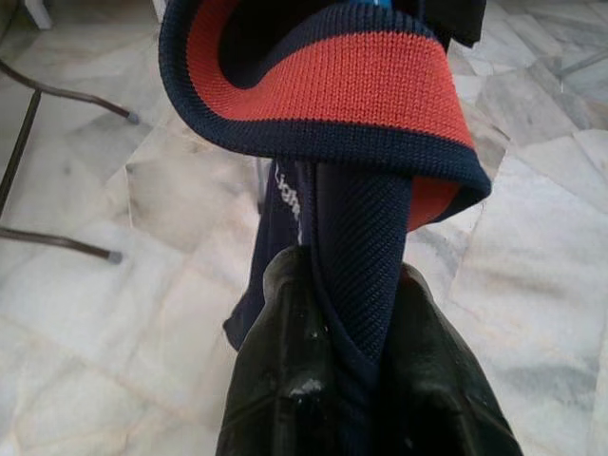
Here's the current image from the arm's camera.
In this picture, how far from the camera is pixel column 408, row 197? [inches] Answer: 2.5 in
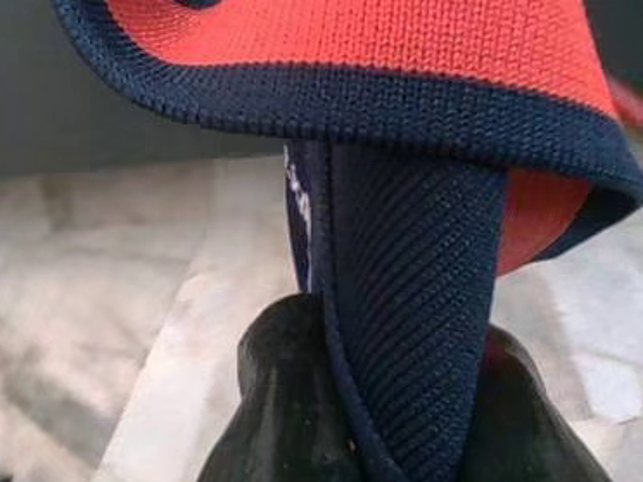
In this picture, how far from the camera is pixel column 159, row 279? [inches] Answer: 43.8 in
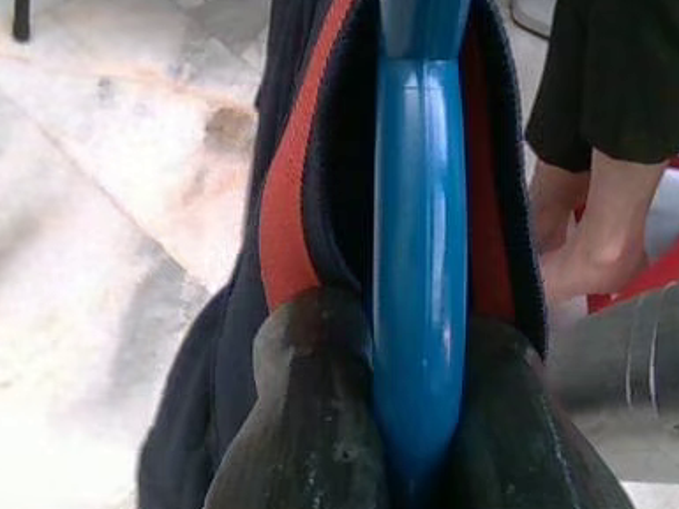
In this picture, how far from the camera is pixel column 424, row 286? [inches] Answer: 2.6 in
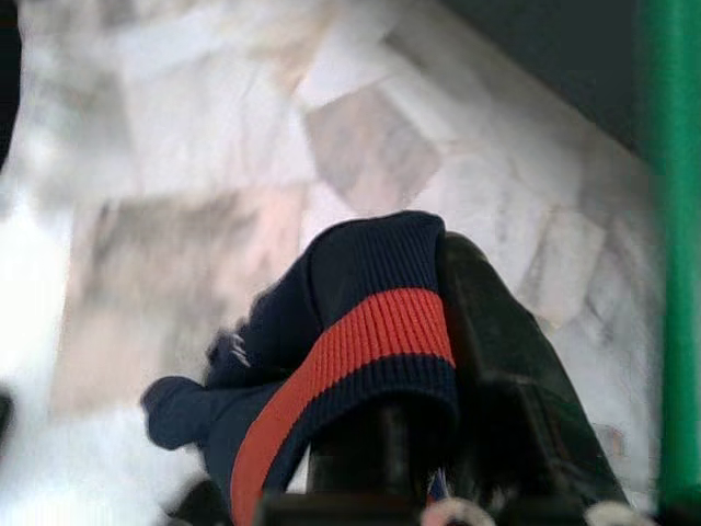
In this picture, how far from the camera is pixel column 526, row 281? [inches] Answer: 33.4 in
